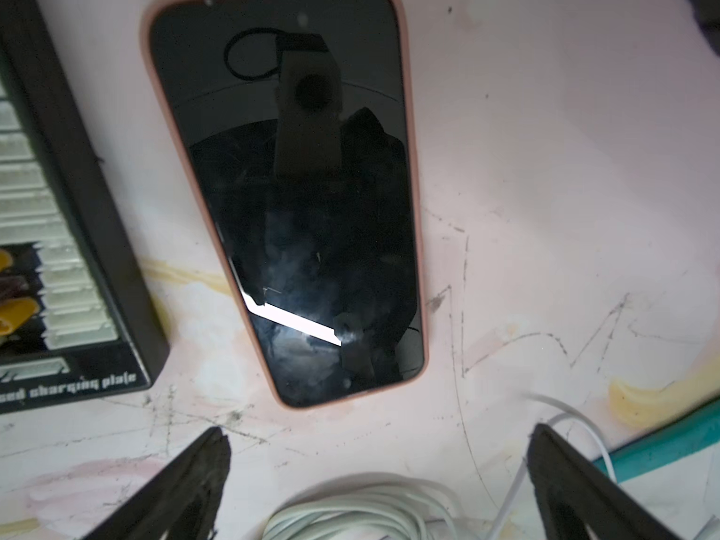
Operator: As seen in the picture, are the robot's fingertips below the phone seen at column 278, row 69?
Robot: Yes.
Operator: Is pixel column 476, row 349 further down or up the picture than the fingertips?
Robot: Up.
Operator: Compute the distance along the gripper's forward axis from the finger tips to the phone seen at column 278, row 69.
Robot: 4.5 cm.
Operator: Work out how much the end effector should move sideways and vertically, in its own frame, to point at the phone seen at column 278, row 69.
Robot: 2.9 cm left, 9.4 cm up.
